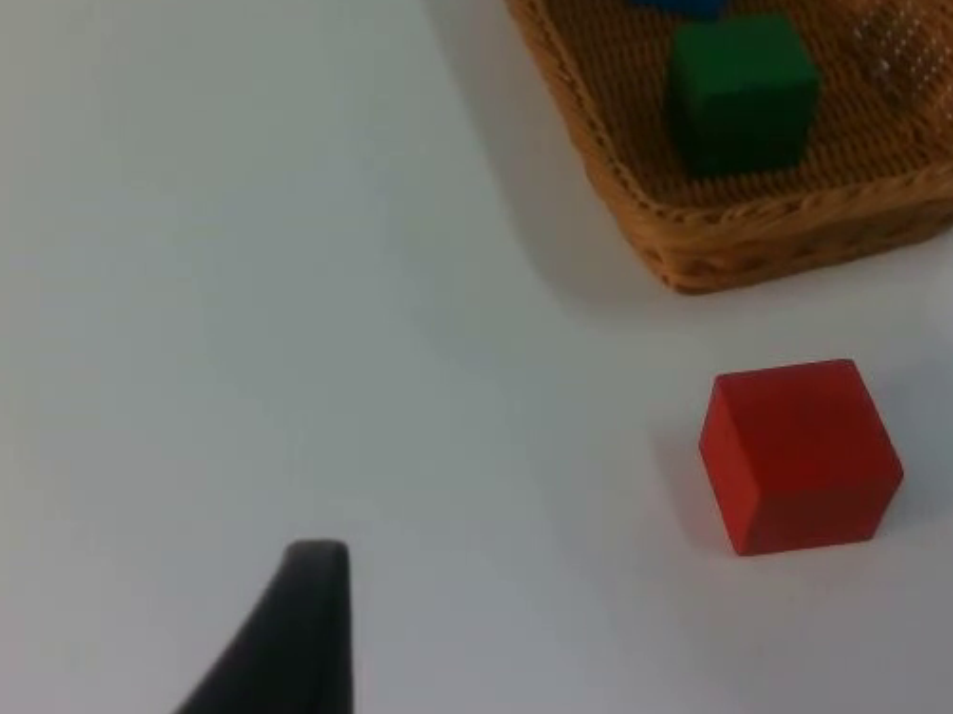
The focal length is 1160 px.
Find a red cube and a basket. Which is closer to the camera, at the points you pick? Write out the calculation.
Red cube: pixel (798, 454), depth ≈ 39.6 cm
Basket: pixel (790, 245), depth ≈ 47.8 cm
Comparison: 39.6 < 47.8
Closer to the camera: red cube
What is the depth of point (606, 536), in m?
0.43
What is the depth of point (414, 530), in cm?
44.0
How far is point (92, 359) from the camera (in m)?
0.50
